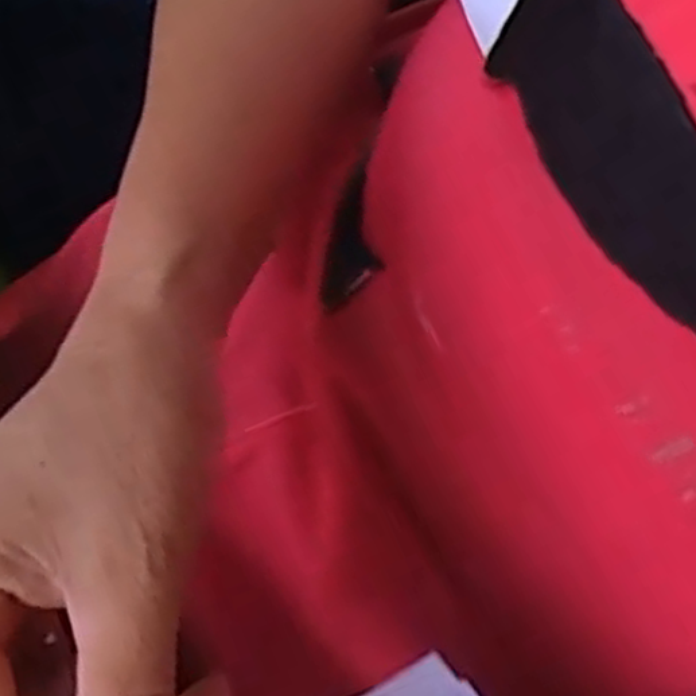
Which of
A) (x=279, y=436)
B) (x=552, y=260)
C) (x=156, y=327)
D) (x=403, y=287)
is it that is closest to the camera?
(x=156, y=327)

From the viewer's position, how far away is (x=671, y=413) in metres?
0.260

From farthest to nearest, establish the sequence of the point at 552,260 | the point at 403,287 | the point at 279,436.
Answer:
the point at 279,436
the point at 403,287
the point at 552,260

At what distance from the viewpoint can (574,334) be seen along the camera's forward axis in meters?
0.272

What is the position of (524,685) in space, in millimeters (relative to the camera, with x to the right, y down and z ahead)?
(53, 104, 331)

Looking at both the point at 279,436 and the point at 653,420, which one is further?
the point at 279,436

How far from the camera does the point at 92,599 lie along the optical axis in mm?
224

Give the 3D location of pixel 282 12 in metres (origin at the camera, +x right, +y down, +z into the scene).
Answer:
(-0.022, -0.113, 0.325)

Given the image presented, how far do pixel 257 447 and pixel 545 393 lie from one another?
0.445 ft

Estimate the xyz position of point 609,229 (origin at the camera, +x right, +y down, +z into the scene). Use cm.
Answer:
(5.7, -2.7, 22.5)

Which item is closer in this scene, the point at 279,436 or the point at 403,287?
the point at 403,287

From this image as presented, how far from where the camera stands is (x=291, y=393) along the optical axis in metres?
0.382

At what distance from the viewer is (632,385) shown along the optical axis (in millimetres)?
264

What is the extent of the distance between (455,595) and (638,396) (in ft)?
0.342

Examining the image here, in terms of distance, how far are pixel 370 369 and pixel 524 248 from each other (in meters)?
0.071

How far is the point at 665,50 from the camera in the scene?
0.197 metres

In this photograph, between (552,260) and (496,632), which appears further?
(496,632)

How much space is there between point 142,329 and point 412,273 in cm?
9.9

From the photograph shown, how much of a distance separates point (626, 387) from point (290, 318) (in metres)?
0.148

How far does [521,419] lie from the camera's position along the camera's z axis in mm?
291

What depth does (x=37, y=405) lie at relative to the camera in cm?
23.8

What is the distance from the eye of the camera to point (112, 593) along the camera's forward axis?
0.735 ft

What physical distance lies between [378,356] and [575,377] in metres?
0.068
